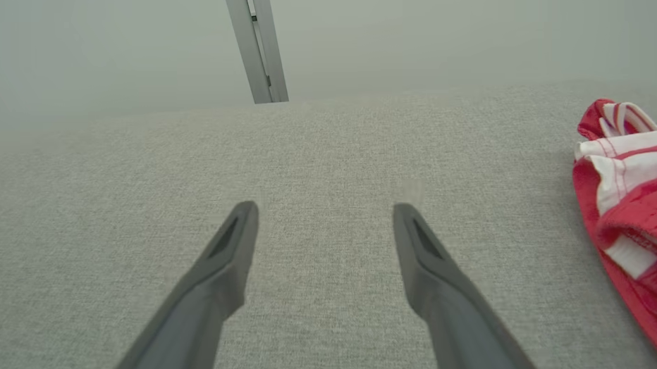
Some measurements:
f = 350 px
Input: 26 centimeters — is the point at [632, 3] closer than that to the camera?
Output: No.
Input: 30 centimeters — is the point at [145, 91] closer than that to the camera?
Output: No.
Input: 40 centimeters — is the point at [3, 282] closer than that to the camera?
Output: Yes.
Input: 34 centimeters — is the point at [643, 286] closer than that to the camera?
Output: Yes.
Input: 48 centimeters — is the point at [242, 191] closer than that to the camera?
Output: Yes.
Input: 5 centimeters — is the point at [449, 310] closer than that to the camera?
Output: No.
